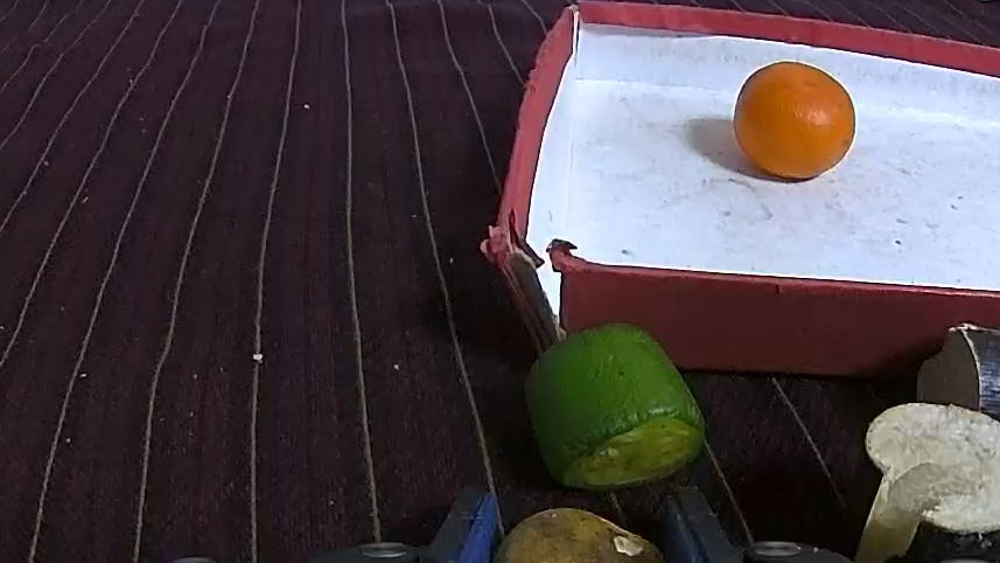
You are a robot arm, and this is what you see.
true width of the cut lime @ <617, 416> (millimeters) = 32
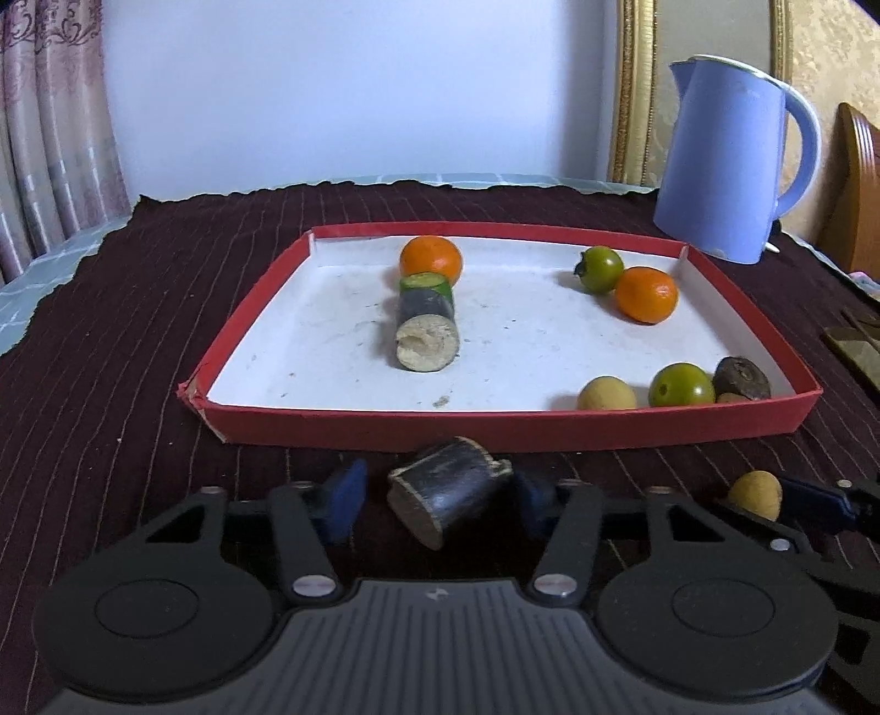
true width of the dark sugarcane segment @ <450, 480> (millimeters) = 38
